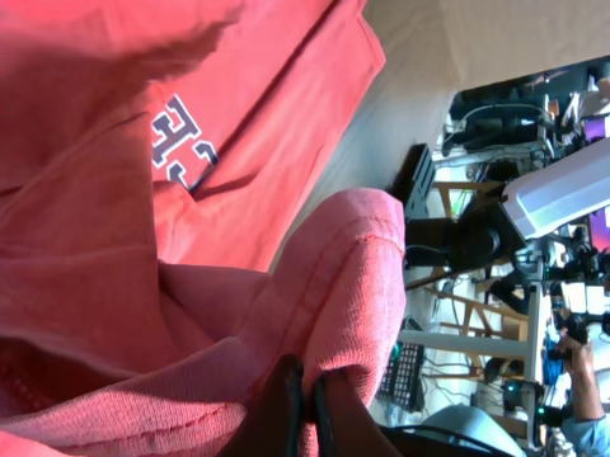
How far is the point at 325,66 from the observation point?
45.2cm

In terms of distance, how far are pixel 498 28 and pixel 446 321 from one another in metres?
2.347

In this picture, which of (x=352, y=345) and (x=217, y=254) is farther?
(x=217, y=254)

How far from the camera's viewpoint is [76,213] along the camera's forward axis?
212mm

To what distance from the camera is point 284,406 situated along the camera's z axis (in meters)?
0.068

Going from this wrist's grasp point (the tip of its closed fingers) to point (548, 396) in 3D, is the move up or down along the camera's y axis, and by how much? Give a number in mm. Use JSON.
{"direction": "down", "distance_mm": 535}

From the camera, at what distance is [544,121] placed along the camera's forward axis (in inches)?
104.97

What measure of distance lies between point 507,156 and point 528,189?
2768 millimetres

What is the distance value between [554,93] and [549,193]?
2.623 metres

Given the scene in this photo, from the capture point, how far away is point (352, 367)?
85mm

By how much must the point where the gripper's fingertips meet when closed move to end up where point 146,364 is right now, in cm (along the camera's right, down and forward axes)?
(-7.3, 2.9, 9.5)

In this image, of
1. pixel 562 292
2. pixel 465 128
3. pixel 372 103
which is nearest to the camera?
pixel 372 103

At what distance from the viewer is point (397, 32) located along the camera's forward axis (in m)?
0.653

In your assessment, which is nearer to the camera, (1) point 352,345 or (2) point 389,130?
(1) point 352,345

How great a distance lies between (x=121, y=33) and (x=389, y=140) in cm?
41.3

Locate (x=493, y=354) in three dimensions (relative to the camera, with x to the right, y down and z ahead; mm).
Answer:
(776, 521, 1682)

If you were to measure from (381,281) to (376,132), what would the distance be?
0.501 m

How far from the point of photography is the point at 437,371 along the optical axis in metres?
2.568

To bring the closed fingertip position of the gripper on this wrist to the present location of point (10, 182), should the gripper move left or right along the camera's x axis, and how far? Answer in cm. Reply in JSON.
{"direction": "left", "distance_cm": 14.3}

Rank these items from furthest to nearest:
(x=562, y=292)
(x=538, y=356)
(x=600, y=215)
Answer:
(x=600, y=215), (x=562, y=292), (x=538, y=356)

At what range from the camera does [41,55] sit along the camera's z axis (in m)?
0.220

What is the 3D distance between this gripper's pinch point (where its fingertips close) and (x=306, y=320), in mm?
16

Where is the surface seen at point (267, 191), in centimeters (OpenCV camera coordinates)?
(-3.4, -3.3, 37.1)

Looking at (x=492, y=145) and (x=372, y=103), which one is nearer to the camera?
(x=372, y=103)

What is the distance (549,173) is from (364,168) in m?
0.208

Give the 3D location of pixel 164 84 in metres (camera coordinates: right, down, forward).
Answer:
(-0.095, -0.097, 0.278)

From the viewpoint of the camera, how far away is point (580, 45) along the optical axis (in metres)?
0.803
